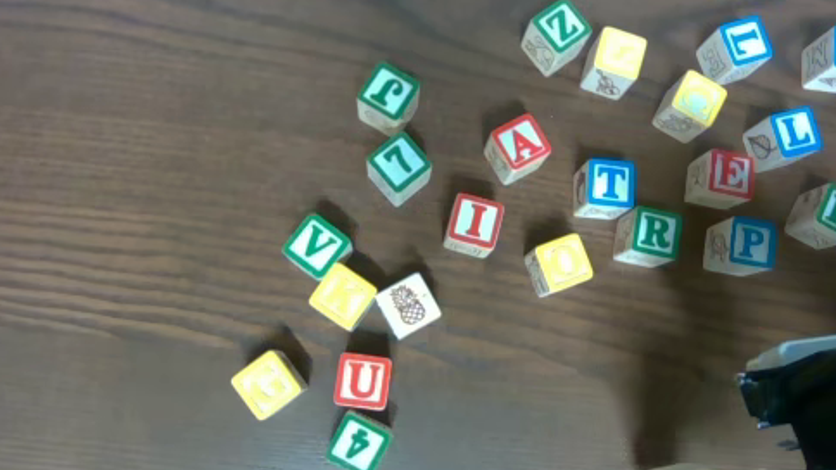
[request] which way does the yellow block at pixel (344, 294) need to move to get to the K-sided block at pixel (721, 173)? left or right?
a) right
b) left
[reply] a) right
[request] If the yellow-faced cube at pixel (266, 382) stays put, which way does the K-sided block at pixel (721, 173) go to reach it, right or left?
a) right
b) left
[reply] b) left
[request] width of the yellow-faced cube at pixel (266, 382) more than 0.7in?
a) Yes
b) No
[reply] a) Yes
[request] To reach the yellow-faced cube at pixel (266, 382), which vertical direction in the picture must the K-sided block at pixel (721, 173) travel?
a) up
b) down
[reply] b) down
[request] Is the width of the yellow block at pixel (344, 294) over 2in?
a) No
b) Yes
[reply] a) No
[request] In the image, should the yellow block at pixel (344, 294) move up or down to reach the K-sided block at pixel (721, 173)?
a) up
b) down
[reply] a) up
